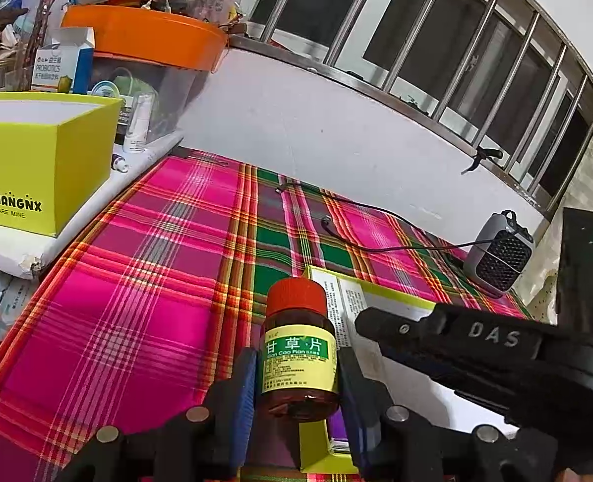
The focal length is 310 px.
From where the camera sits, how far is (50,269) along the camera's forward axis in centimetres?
17.8

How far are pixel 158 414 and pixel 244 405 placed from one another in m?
0.083

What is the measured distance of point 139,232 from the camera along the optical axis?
24.7 centimetres

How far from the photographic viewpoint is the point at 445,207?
0.725 metres

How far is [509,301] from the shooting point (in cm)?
49.9

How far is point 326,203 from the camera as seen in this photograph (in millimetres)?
489

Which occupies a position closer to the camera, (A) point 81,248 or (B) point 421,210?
(A) point 81,248

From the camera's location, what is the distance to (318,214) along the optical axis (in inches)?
17.03

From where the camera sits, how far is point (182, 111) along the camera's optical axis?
0.583m

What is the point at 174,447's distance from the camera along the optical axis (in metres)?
0.059

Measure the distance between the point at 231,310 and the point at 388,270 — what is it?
0.227 metres

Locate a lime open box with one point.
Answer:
(9, 166)

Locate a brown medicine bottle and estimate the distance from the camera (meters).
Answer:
[298, 358], 0.100 meters

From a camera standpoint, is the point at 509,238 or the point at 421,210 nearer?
the point at 509,238

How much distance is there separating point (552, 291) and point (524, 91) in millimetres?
619

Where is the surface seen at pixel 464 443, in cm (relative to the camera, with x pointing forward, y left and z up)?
(6.1, -4.7, -5.4)

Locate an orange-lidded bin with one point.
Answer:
(141,33)

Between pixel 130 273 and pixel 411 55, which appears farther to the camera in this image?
pixel 411 55

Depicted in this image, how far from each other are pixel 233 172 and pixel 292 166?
0.229 m

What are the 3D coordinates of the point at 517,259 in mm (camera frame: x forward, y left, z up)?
(442, -398, -21)
